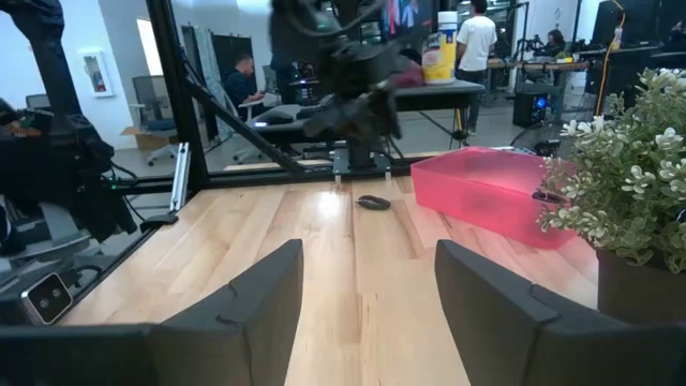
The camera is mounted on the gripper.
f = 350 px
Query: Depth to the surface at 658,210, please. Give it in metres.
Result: 0.228
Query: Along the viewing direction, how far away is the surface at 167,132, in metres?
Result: 4.530
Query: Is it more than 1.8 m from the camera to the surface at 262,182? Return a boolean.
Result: False
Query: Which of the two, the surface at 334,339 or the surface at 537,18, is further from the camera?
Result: surface at 537,18
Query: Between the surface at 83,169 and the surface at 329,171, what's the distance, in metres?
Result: 0.542
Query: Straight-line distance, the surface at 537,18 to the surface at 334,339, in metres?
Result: 5.232
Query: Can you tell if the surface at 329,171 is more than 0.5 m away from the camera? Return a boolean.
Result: True
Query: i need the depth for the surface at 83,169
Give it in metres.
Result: 0.758
